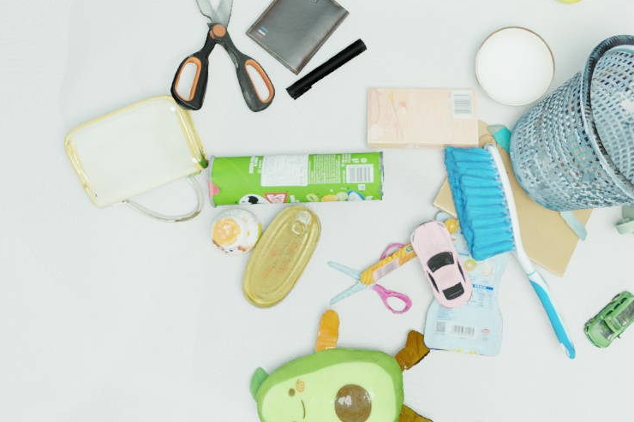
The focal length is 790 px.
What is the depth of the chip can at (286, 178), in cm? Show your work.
Edge pixels: (208, 182), (383, 175)
True span across the line of sight ≈ 24.1 cm
Span in pixels = √((383 − 208)² + (182 − 175)²) = 175 px
Distance = focal length × true span / span in pixels = 790 × 24.1 / 175 = 108.8 cm
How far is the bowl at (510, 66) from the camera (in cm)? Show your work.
Edge pixels: (474, 66), (555, 66)
True span across the line of sight ≈ 11.5 cm
Span in pixels = 555 − 474 = 81 px
Distance = focal length × true span / span in pixels = 790 × 11.5 / 81 = 112.2 cm
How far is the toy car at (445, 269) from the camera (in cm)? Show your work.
Edge pixels: (424, 223), (459, 306)
True span across the line of sight ≈ 12.2 cm
Span in pixels = √((459 − 424)² + (306 − 223)²) = 90 px
Distance = focal length × true span / span in pixels = 790 × 12.2 / 90 = 107.1 cm
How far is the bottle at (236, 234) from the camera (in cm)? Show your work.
Edge pixels: (211, 231), (262, 231)
True span across the line of sight ≈ 6.8 cm
Span in pixels = 262 − 211 = 51 px
Distance = focal length × true span / span in pixels = 790 × 6.8 / 51 = 105.3 cm
